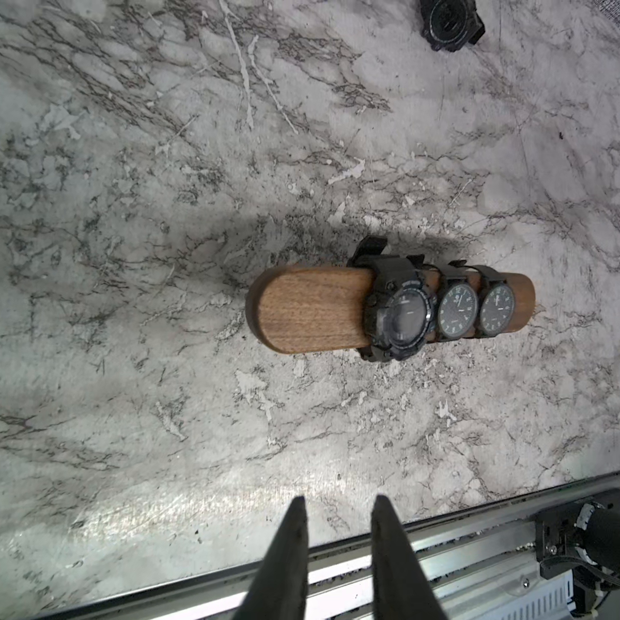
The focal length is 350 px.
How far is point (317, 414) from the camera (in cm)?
29.0
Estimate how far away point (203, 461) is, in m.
0.247
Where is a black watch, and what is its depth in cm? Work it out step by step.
Location: (497, 300)
Edge pixels: (490, 267), (498, 334)
Span in pixels = √((498 − 490)² + (334 − 267)²) = 67 px
Actual span ≈ 5.1 cm
Distance from the camera = focal length × actual span / span in pixels = 350 × 5.1 / 67 = 26.6 cm
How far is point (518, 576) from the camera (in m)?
0.390
